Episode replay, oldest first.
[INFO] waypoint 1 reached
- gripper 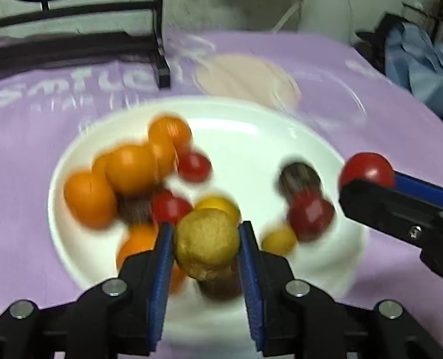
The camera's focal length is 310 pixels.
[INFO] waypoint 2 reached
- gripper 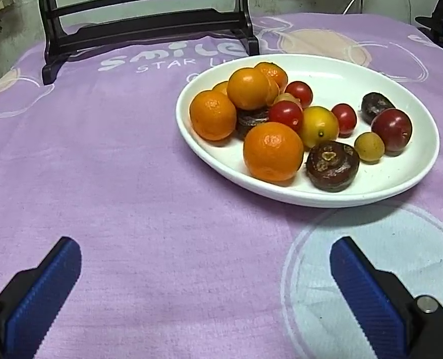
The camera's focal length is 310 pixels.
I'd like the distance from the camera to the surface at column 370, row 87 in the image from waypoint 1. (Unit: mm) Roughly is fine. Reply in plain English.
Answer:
I'd say 480 mm.
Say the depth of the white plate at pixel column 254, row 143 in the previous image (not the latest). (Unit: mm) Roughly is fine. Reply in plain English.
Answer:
323 mm, roughly.
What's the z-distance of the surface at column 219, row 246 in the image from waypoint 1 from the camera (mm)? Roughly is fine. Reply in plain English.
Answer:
I'd estimate 109 mm.
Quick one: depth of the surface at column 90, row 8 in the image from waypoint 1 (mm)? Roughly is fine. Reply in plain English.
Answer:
The depth is 367 mm.
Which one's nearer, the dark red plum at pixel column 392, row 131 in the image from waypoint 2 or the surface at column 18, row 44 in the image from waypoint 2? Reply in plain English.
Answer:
The nearer one is the dark red plum at pixel column 392, row 131 in the image from waypoint 2.
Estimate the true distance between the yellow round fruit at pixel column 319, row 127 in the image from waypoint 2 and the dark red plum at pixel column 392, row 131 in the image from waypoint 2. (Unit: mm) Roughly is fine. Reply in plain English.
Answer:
70 mm
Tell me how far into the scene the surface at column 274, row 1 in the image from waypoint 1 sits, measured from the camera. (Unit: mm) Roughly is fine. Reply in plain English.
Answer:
Estimated at 1035 mm.
